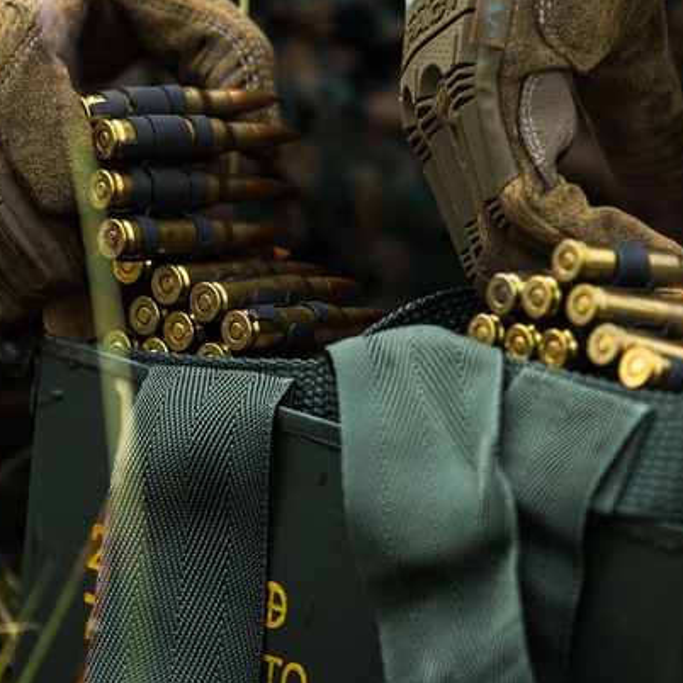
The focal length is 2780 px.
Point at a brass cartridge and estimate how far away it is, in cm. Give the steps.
Position in the image: (180, 138)
Edges: (92, 140), (296, 135)
Span in pixels = sqrt((296 - 92)**2 + (140 - 135)**2) = 204 px
Actual span ~ 7.2 cm
Depth = focal length * actual span / span in pixels = 2780 * 7.2 / 204 = 98.1 cm
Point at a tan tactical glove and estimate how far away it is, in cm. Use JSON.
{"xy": [542, 9], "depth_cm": 92.5}
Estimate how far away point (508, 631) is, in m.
0.822
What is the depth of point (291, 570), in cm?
90.0
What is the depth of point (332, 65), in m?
1.365
